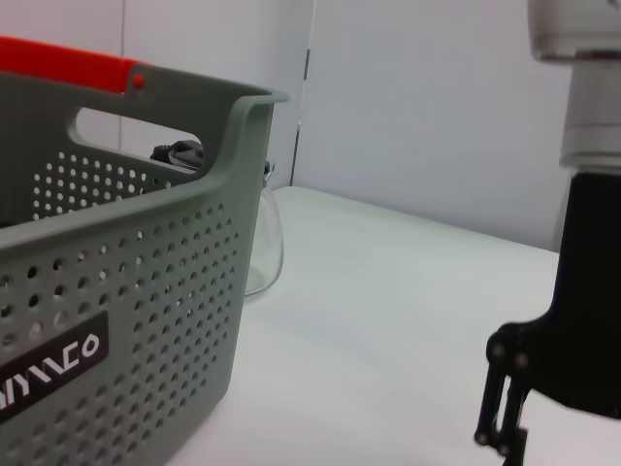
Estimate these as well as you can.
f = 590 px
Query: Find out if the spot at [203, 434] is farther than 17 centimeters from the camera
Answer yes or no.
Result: Yes
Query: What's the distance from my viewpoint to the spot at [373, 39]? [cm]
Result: Roughly 86.5 centimeters
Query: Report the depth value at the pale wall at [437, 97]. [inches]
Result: Roughly 33.5 inches
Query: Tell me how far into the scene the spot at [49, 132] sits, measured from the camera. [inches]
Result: Roughly 16.6 inches
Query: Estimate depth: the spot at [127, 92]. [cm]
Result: Roughly 39.4 centimeters
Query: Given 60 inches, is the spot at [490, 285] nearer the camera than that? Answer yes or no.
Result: Yes
